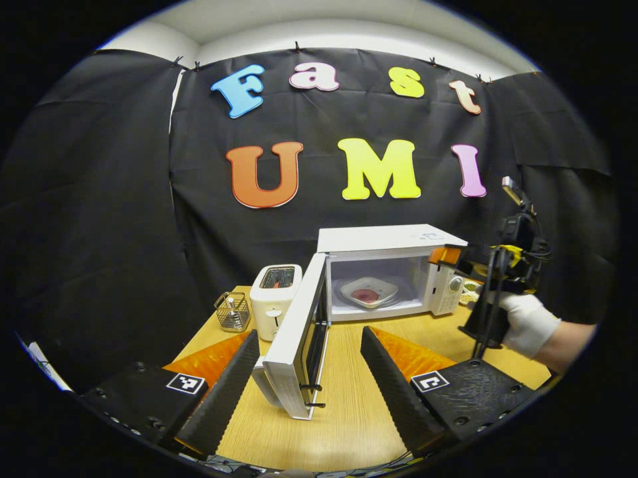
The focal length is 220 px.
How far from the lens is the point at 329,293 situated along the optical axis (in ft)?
1.766

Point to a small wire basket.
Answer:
(233, 312)

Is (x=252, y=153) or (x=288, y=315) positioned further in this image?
(x=252, y=153)

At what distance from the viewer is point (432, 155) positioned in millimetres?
827

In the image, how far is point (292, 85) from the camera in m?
0.729

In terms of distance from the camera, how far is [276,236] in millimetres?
865

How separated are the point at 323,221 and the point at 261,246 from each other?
288 millimetres

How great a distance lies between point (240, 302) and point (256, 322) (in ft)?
0.305

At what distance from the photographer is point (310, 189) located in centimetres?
85.0

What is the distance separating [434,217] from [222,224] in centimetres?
94.0

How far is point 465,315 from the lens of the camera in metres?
0.515

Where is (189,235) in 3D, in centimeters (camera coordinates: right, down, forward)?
(-57.6, -2.2, 81.9)

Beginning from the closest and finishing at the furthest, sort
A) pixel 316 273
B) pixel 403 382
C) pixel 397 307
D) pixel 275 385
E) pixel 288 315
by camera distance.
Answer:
pixel 403 382
pixel 275 385
pixel 288 315
pixel 316 273
pixel 397 307

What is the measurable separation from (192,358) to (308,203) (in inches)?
31.83

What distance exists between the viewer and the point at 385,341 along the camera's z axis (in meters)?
0.118

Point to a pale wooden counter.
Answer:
(347, 424)

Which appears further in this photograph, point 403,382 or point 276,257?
point 276,257

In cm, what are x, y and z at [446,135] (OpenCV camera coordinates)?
(63.6, -58.6, 79.2)

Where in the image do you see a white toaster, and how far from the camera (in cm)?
[273,292], 48.2 cm

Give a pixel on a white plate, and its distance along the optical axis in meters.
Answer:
[369, 292], 0.649 meters

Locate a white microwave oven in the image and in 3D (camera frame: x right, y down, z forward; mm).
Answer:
[387,239], at (192, 3, 570)

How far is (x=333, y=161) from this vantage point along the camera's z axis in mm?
837
